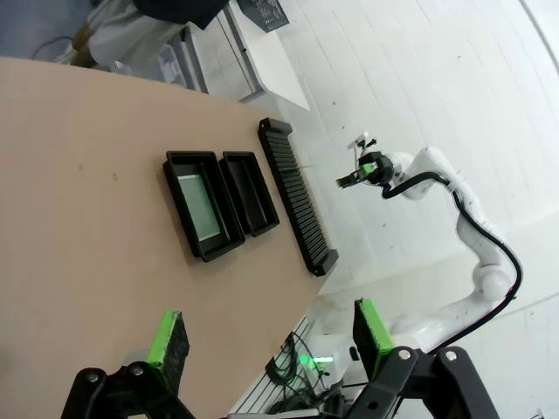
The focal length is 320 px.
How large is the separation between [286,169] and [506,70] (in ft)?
5.67

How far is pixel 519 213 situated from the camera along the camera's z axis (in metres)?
1.56

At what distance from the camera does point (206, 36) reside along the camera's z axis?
2.38m

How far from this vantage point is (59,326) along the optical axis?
26.7cm

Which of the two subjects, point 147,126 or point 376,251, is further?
point 376,251

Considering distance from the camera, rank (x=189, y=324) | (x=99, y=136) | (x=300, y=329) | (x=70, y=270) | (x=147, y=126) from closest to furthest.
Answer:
1. (x=70, y=270)
2. (x=99, y=136)
3. (x=189, y=324)
4. (x=147, y=126)
5. (x=300, y=329)

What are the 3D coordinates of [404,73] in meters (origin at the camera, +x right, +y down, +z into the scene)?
(0.804, -0.888, 1.761)

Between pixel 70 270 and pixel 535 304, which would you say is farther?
pixel 535 304

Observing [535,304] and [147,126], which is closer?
[147,126]

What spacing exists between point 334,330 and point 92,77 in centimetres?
217.0

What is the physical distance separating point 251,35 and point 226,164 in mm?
873

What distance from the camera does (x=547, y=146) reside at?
1.43 metres

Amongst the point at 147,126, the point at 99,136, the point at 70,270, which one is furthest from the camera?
the point at 147,126

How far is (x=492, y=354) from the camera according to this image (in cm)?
167.9

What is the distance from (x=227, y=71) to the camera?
234.4 centimetres

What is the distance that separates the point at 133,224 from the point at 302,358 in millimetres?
760

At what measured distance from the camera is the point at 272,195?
2.752 feet

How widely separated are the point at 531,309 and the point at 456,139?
4.065 ft

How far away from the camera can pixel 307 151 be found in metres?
2.08

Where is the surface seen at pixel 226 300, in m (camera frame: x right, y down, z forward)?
(-0.091, 0.153, 0.536)

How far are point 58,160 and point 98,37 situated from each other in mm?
1035

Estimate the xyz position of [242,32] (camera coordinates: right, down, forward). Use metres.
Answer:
(-0.140, -0.705, 1.088)

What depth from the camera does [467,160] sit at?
5.512 feet
